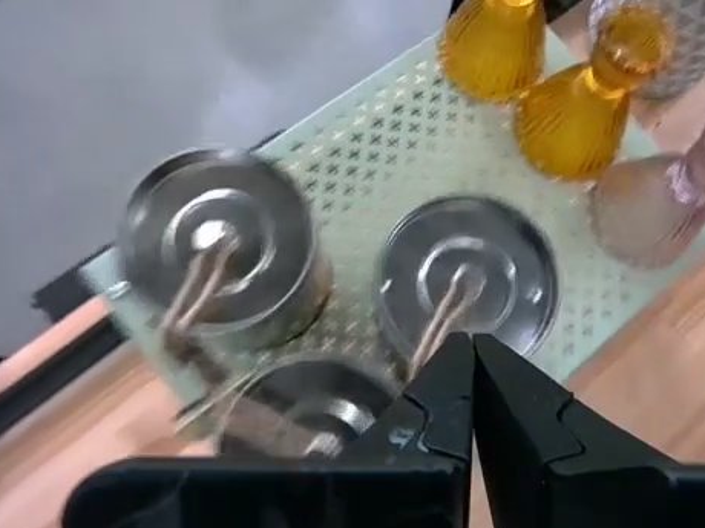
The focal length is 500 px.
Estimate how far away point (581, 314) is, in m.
0.29
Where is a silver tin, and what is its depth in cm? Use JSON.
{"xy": [463, 230], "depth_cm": 20.3}
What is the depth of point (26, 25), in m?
1.30
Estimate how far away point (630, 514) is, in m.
0.04
